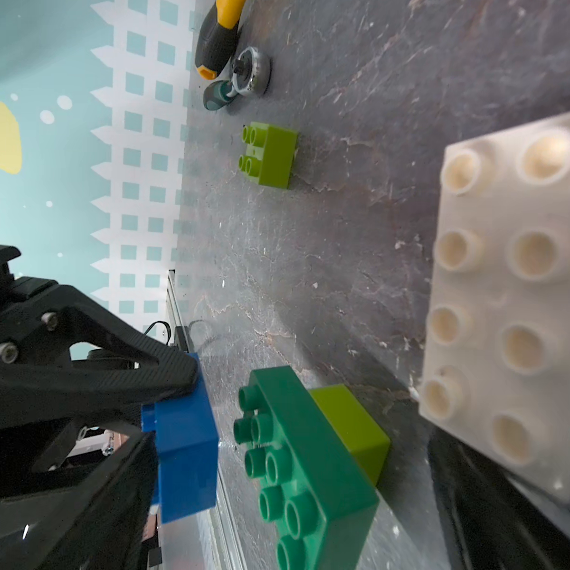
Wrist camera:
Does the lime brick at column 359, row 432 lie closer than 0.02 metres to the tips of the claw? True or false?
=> false
